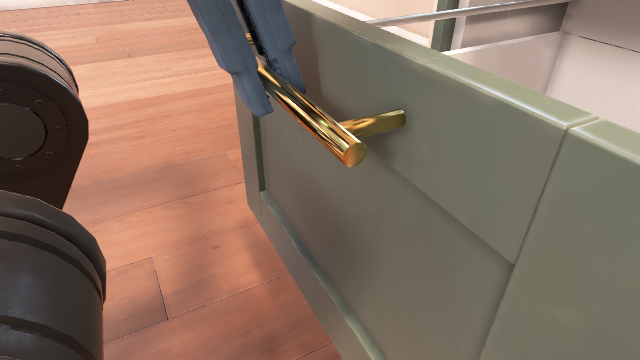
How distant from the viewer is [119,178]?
88.0cm

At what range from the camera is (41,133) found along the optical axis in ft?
0.820

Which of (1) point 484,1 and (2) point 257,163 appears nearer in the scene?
(2) point 257,163

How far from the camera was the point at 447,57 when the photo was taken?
0.180 metres

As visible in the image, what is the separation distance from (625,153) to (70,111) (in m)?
0.280

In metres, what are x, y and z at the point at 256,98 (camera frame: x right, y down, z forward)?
(-0.036, -0.046, 0.229)

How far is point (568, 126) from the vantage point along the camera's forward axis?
4.96 inches

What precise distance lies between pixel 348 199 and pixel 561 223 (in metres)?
0.168

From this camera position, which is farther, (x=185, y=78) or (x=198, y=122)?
(x=185, y=78)

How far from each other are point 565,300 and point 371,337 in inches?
7.91

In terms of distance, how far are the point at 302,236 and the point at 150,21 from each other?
6.511 ft

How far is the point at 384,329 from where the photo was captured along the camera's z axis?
0.966 feet

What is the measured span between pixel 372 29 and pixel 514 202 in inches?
4.75

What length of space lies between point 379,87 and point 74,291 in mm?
156

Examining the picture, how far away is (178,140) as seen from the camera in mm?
1020

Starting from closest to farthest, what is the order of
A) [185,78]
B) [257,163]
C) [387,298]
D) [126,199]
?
[387,298]
[257,163]
[126,199]
[185,78]

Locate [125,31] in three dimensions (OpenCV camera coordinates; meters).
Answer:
(-0.884, -0.675, 1.857)

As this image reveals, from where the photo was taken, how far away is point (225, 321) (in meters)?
0.583

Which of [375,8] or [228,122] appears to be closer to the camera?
[228,122]

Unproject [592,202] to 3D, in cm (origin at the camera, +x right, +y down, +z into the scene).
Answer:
(8.2, 0.7, 12.3)

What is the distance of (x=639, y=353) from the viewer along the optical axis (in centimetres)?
12.3

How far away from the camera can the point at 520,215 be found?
149 millimetres

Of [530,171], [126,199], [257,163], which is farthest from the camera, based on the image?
[126,199]
